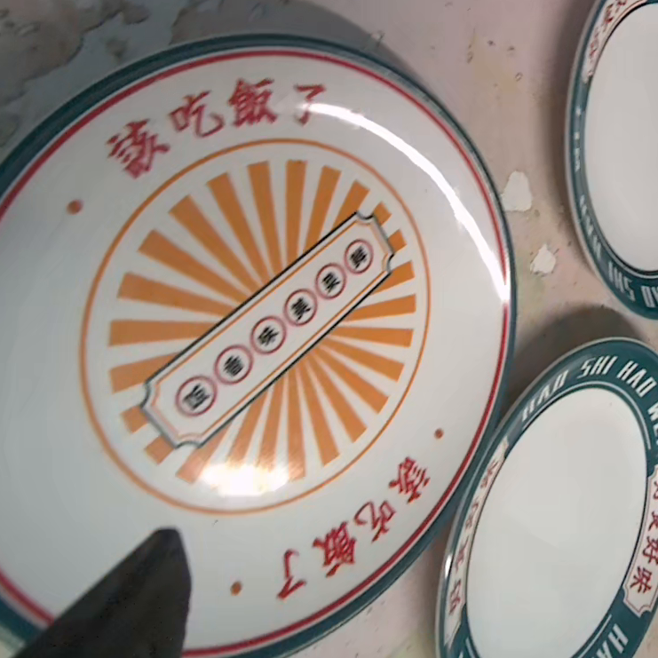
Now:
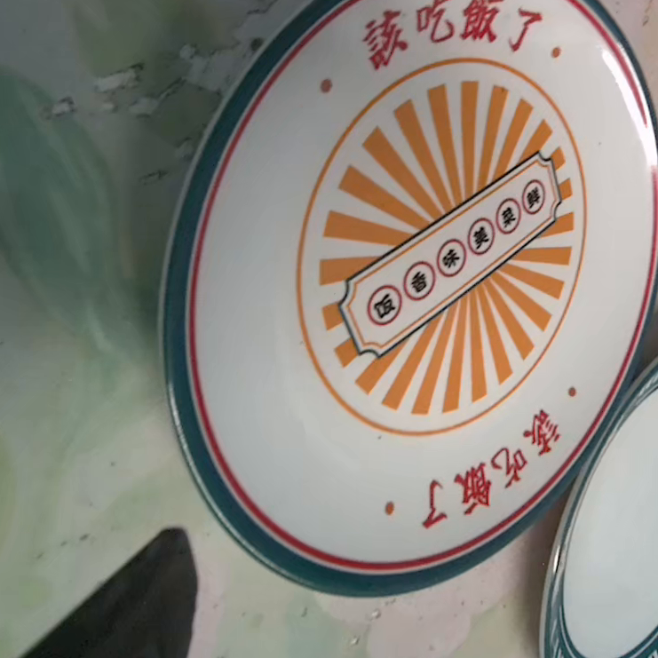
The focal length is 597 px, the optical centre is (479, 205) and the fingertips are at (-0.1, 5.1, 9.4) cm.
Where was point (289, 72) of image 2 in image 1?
[20, 204]
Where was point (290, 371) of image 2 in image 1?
[91, 481]
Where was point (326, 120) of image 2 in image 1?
[84, 237]
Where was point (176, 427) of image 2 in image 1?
out of view
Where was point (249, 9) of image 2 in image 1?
out of view
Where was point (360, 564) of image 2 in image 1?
[207, 650]
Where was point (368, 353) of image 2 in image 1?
[185, 445]
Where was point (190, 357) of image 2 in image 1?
out of view
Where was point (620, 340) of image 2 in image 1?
[483, 375]
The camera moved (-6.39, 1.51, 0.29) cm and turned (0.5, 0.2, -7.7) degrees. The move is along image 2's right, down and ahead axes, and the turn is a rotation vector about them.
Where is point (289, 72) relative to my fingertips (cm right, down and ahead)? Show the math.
In image 1: (20, 204)
Lens distortion: small
Without the rotation = (20, 204) rotated by (-0.5, -0.2, 7.7) degrees = (21, 147)
Disparity in x = 21 − 289 = -268 px
Pixels from centre = 21 − 479 = -458 px
Depth = (focal length × move right − pixels from centre × move ahead) ÷ disparity = (597 × (-6.39) − (-458) × 0.29) ÷ (-268) = (-3814.83 − (-132.82)) ÷ (-268) = -3682.01 ÷ (-268) = 13.7 cm
Right of the camera ≈ -4.4 cm
Down from the camera ≈ -2.9 cm
Offset = (right, down, depth) − fingertips = (-4.4, -2.9, 13.7) − (-0.1, 5.1, 9.4) = (-4.3, -8.0, 4.3) cm
Between the fingers? no
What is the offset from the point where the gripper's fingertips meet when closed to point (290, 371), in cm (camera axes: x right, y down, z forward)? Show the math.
In image 1: (91, 481)
Lens distortion: small
Without the rotation = (91, 481) rotated by (-0.5, -0.2, 7.7) degrees = (53, 433)
Disparity in x = 53 − 290 = -237 px
Pixels from centre = 53 − 479 = -426 px
Depth = (focal length × move right − pixels from centre × move ahead) ÷ disparity = (597 × (-6.39) − (-426) × 0.29) ÷ (-237) = (-3814.83 − (-123.54)) ÷ (-237) = -3691.29 ÷ (-237) = 15.6 cm
Right of the camera ≈ -4.9 cm
Down from the camera ≈ 4.0 cm
Offset = (right, down, depth) − fingertips = (-4.9, 4.0, 15.6) − (-0.1, 5.1, 9.4) = (-4.8, -1.1, 6.2) cm
Between the fingers? no
